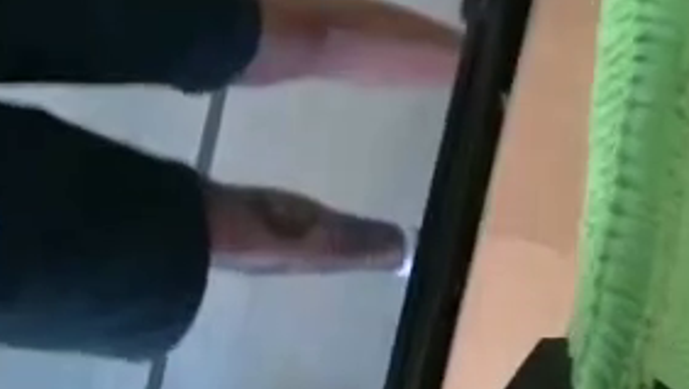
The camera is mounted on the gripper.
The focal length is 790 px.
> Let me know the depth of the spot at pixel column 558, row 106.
Close to 0.299 m.
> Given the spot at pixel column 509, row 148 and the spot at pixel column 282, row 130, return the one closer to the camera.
The spot at pixel column 509, row 148 is nearer.
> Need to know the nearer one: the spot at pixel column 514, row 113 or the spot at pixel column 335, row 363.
the spot at pixel column 514, row 113
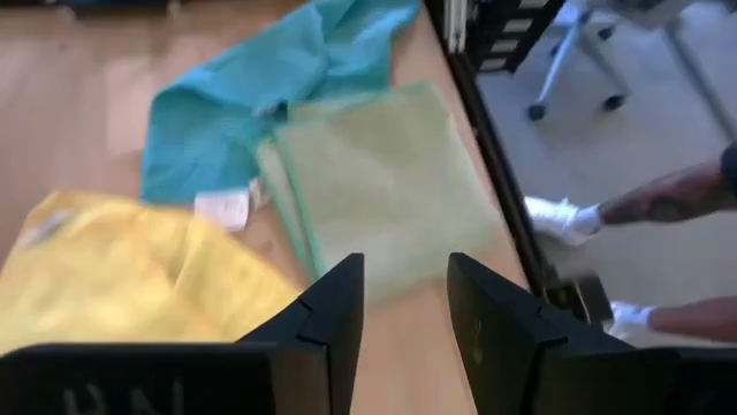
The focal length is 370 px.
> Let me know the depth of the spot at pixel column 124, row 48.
Close to 0.400 m.
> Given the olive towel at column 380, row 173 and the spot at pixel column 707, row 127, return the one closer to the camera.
The olive towel at column 380, row 173 is nearer.
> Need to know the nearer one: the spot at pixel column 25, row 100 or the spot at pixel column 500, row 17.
the spot at pixel column 25, row 100
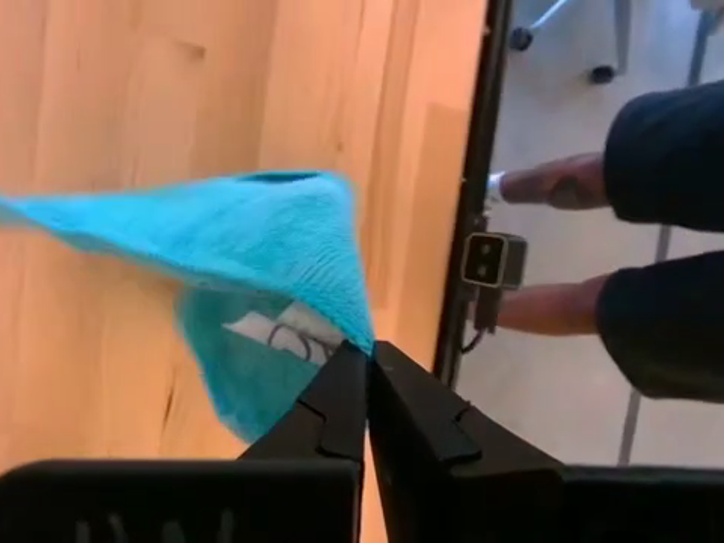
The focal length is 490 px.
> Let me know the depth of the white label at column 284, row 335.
Close to 0.127 m.
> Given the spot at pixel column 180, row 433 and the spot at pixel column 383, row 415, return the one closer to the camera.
The spot at pixel column 383, row 415 is nearer.
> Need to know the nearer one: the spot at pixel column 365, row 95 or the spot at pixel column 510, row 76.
the spot at pixel column 365, row 95
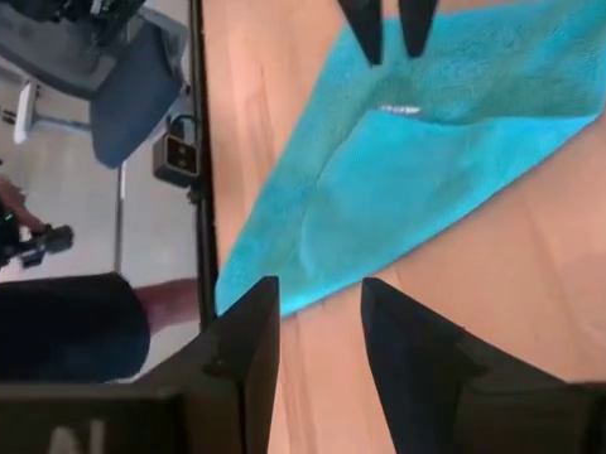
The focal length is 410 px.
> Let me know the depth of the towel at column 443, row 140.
Close to 0.293 m.
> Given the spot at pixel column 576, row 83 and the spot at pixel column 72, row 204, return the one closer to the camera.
The spot at pixel column 576, row 83 is nearer.
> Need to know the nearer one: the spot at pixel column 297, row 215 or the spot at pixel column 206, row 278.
the spot at pixel column 297, row 215
